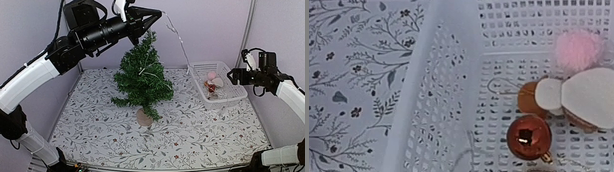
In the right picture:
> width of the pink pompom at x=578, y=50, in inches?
approximately 2.4 inches
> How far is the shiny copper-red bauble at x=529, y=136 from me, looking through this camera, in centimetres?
approximately 34.0 centimetres
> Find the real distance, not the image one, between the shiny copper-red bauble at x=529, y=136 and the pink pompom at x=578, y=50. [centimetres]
approximately 12.2 centimetres
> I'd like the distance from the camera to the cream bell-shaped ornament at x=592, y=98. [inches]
approximately 14.8 inches
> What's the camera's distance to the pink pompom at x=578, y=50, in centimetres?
approximately 39.2 centimetres
